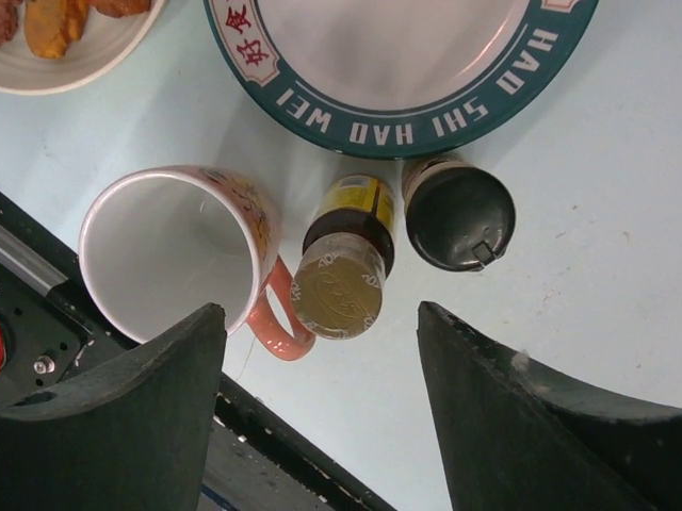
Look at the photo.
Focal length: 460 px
What is the distance between the camera and the small bottle at pixel 458,201?
(1) 0.119 metres
(2) 0.245 metres
(3) 0.171 metres
(4) 0.350 metres
(3) 0.171 metres
Where does the small bottle at pixel 458,201 sit, left or right, with respect to the gripper?
(1) right
(2) left
(1) right
